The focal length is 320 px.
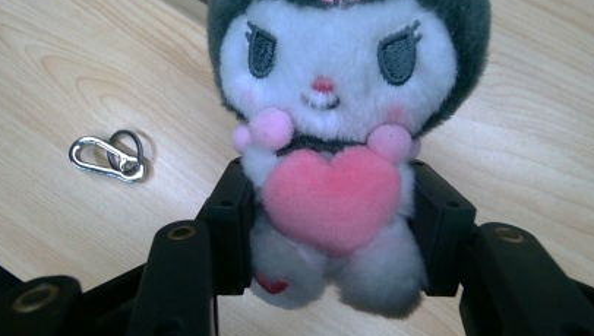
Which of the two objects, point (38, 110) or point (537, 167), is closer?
point (537, 167)

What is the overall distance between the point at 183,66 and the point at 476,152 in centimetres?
20.0

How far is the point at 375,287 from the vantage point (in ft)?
0.241

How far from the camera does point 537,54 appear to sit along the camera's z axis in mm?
200

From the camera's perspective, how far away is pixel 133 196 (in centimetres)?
21.6

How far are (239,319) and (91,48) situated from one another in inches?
8.28

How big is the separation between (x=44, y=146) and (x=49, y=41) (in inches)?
2.89

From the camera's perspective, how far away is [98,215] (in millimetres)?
218

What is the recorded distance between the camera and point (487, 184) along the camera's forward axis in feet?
0.659

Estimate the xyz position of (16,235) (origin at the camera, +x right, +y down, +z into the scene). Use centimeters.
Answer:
(-19.6, 4.8, 22.2)

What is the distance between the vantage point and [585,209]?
197mm

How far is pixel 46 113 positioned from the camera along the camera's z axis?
0.221m

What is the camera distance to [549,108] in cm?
19.9

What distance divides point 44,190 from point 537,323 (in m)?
0.274

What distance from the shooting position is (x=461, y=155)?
0.202 metres

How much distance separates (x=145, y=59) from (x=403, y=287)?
21.7 cm

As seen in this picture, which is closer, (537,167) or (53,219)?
(537,167)

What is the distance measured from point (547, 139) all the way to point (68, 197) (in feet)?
1.052

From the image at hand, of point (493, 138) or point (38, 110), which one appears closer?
point (493, 138)

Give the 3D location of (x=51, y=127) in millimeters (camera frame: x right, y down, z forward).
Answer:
(-170, -28, 221)

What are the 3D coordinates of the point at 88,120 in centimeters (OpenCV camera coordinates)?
(-14.4, -3.3, 21.9)
